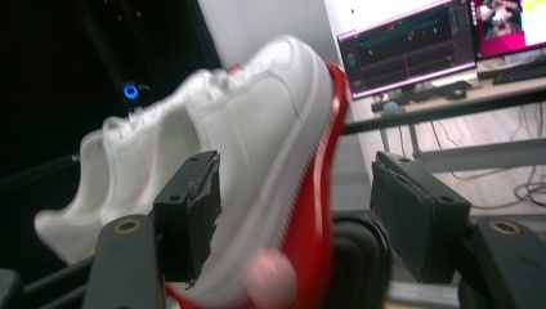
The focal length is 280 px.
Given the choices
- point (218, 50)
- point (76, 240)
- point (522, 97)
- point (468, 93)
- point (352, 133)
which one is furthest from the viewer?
point (218, 50)

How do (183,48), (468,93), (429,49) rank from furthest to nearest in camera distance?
1. (183,48)
2. (429,49)
3. (468,93)

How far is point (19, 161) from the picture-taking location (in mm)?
978

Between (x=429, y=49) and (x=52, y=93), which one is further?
(x=429, y=49)

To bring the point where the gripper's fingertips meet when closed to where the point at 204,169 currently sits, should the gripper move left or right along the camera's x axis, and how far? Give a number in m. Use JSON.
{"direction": "left", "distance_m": 0.031}

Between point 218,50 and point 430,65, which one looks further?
point 218,50

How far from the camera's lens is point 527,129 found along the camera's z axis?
4.765ft

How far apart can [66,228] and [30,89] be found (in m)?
1.16

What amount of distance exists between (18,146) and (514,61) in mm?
2066

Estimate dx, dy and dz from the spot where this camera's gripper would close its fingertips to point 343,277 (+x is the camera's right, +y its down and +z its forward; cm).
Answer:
(8.3, 15.3, 24.8)

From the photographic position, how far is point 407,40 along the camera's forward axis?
4.586 feet

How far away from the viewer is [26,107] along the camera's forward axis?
1037 millimetres

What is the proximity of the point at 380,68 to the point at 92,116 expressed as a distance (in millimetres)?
1426

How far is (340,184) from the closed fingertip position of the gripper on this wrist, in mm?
1748

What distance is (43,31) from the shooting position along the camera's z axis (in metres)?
1.12

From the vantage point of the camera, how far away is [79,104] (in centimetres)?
120.6

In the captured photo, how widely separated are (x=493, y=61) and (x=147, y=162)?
5.387 ft

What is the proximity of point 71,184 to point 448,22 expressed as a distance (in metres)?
1.81

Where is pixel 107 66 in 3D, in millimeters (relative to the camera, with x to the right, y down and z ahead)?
(-787, -419, 1327)

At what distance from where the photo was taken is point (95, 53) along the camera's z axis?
1.29 meters

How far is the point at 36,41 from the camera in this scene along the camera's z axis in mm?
1099

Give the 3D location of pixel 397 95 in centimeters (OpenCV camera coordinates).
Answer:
(66.9, -31.2, 149.6)

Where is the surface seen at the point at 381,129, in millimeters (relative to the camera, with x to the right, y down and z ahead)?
(400, -90, 1024)

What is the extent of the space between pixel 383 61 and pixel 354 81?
172 mm

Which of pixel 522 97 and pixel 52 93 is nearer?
pixel 522 97

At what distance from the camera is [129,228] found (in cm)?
6.9

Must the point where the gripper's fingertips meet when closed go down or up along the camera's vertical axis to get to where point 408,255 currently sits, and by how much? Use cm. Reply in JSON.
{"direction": "down", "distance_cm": 2.4}
